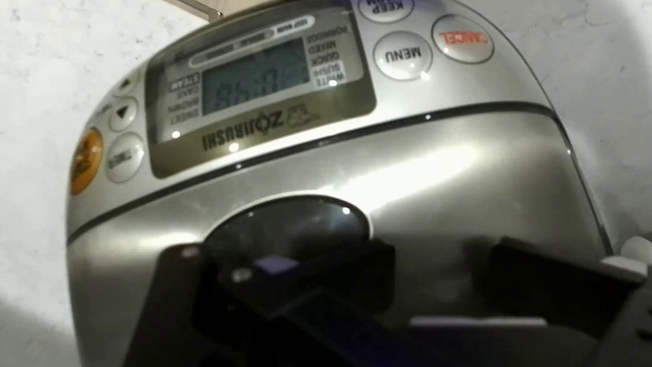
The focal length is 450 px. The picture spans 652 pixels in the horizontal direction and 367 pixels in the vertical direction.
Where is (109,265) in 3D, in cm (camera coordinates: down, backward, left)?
(2.9, -16.1, 7.6)

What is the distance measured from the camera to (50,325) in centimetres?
39.7

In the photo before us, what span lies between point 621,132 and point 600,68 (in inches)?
1.91

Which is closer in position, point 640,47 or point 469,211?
point 469,211

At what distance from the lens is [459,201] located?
13.9cm

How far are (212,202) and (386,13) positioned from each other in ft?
0.30

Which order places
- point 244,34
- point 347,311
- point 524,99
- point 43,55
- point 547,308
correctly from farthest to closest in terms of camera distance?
point 43,55 > point 244,34 > point 524,99 > point 547,308 > point 347,311

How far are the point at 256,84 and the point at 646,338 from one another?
0.441 ft

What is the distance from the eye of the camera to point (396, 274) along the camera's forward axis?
0.453 ft

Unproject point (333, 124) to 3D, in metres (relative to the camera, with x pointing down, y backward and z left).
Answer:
(-0.020, -0.148, -0.002)

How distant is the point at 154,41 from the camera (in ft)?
1.10

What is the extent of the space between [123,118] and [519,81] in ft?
0.48

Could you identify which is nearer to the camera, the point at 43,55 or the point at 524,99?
the point at 524,99

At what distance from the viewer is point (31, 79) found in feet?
1.16

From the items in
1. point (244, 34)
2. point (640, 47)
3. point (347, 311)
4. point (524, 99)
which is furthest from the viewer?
point (640, 47)

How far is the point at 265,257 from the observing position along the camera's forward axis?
0.14m

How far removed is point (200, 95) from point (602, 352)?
146mm

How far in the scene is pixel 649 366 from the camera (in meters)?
0.07

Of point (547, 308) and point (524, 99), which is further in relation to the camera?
point (524, 99)

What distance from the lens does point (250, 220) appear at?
0.14 meters

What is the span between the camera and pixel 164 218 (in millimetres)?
154

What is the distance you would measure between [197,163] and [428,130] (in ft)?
0.26

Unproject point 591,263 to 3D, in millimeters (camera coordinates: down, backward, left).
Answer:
(21, -115, -69)
